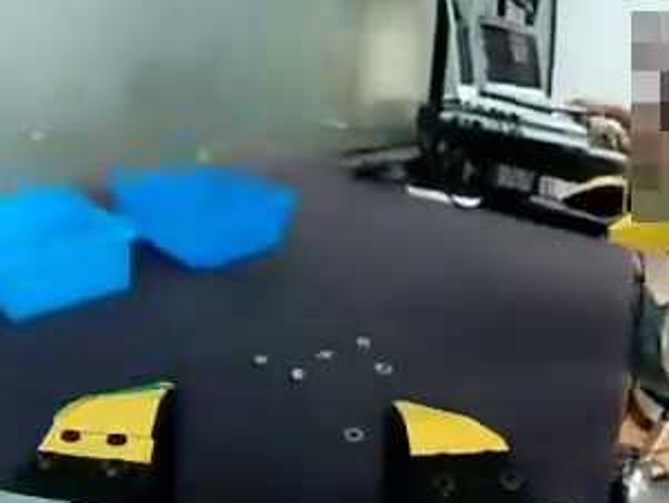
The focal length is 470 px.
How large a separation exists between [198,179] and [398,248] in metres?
0.242

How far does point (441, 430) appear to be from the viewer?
95 millimetres

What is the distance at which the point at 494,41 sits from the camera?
1297 millimetres

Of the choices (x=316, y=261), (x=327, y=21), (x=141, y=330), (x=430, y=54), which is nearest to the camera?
(x=141, y=330)

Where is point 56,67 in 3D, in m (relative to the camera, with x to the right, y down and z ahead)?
(-0.382, -0.247, 0.534)

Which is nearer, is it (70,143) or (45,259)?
(45,259)

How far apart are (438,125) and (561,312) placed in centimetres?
46.8

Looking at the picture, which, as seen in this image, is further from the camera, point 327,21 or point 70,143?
point 327,21

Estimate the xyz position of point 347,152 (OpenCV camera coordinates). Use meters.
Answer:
(0.036, -0.256, 1.208)

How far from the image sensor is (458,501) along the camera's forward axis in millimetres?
71

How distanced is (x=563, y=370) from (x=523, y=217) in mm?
413

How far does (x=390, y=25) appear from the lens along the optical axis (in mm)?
1197

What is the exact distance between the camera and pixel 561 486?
20.6 centimetres

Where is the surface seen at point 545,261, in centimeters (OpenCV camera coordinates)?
(24.6, 1.7, 51.2)

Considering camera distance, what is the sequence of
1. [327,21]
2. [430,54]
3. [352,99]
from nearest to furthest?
[327,21], [352,99], [430,54]

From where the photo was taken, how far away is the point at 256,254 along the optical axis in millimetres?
450

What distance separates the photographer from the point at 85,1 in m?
0.528

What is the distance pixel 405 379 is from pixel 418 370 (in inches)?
0.59

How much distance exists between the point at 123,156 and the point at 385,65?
820mm

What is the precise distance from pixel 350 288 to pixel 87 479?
0.345 m

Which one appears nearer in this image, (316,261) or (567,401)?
(567,401)

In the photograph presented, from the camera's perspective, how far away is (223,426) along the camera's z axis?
232 millimetres

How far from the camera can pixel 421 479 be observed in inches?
3.07
